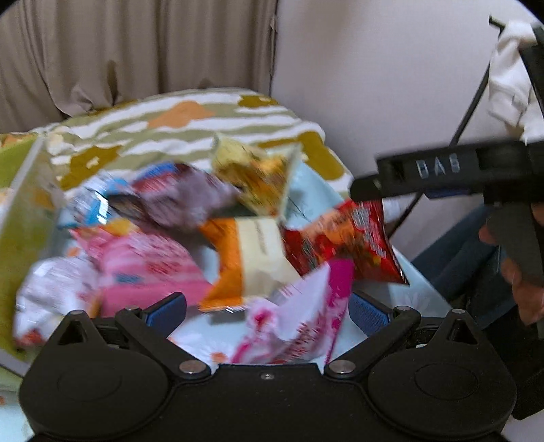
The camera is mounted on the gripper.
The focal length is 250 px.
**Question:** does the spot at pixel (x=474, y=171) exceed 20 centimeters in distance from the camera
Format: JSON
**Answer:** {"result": false}

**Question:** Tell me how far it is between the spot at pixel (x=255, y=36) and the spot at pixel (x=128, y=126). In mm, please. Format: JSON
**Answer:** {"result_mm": 903}

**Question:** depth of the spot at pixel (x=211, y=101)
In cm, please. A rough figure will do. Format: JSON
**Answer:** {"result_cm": 99}

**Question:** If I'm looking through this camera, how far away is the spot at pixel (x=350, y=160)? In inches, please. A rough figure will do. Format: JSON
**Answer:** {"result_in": 39}

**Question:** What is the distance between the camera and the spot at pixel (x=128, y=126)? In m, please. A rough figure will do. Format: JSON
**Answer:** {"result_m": 0.83}

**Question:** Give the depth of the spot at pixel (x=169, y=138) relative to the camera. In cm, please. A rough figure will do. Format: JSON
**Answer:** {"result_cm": 77}

